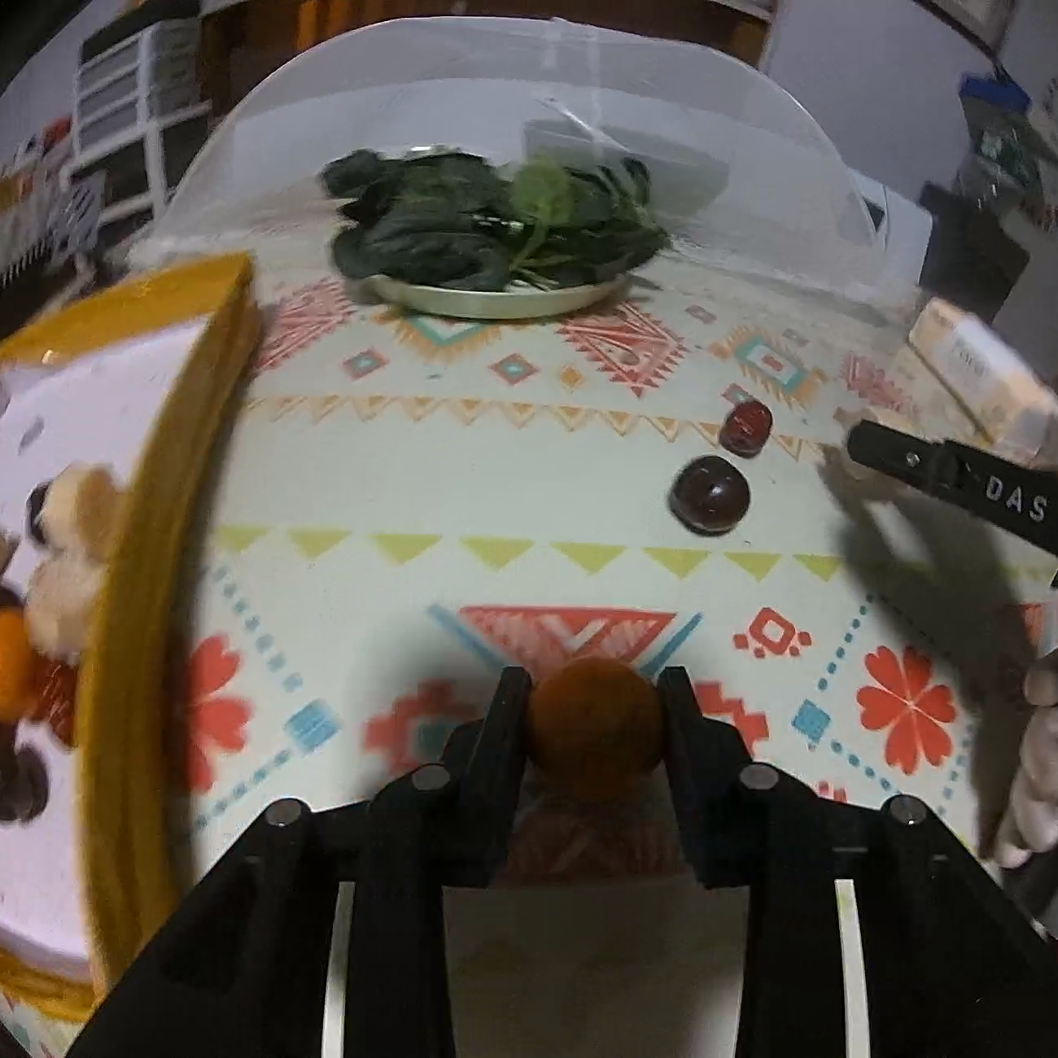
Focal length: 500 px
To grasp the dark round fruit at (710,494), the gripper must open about 2.7 cm.
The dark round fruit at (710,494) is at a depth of 16.6 cm.
